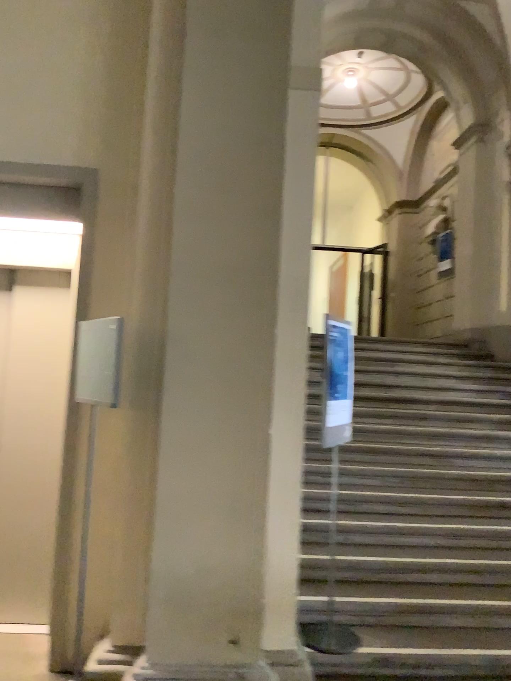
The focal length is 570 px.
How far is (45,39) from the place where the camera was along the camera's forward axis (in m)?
3.21

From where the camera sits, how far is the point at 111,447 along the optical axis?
302 cm

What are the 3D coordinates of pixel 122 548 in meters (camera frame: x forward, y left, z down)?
(2.81, 0.65, 1.06)

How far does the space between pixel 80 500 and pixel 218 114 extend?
2005 millimetres

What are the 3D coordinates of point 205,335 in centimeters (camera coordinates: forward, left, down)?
(272, 24, 1)

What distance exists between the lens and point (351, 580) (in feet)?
11.7

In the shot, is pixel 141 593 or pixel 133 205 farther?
pixel 133 205

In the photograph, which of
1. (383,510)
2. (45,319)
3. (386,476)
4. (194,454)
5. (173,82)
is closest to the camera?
(194,454)

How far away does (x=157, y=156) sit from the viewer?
2918 millimetres

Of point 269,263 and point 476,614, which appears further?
point 476,614

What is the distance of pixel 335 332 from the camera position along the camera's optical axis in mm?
3254

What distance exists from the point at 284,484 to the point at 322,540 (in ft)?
4.18

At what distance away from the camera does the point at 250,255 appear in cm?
276

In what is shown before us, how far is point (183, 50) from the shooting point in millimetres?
2857

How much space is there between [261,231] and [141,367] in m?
0.90

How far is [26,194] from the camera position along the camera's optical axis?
324 centimetres

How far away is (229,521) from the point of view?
2.66 meters

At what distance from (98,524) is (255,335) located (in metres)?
1.33

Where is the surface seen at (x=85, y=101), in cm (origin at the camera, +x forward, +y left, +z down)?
(320, 96, -131)

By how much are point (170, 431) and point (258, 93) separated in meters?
1.72

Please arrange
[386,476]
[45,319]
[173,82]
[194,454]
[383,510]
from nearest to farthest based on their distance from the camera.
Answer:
[194,454] → [173,82] → [45,319] → [383,510] → [386,476]

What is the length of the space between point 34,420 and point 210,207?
71.6 inches

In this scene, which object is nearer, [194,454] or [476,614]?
[194,454]
